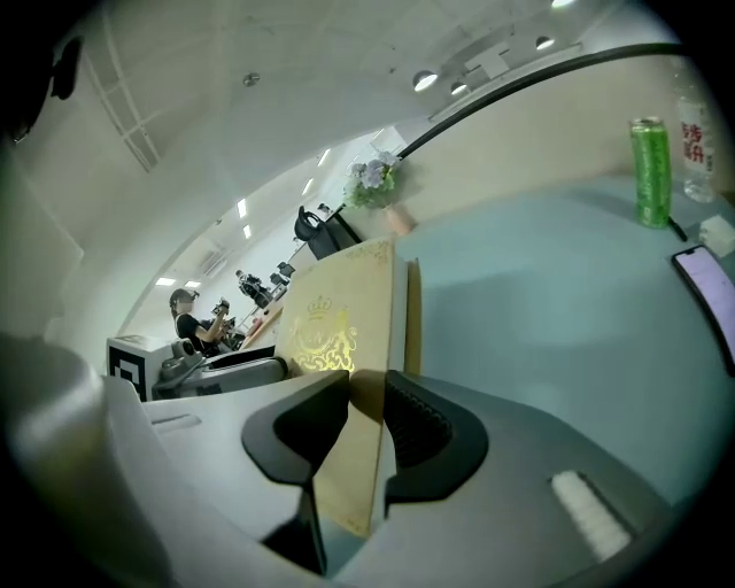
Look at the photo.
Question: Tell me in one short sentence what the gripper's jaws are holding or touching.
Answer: The jaws are on a cream-colored book with a gold crest.

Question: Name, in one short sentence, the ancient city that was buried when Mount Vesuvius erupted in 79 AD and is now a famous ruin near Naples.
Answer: The city was Pompeii.

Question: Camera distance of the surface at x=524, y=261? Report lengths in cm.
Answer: 22.0 cm

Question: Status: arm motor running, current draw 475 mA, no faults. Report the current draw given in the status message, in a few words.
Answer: It is 475 mA.

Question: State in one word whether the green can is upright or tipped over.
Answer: Upright

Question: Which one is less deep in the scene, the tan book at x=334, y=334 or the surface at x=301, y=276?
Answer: The tan book at x=334, y=334

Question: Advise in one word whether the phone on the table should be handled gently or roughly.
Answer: Gently

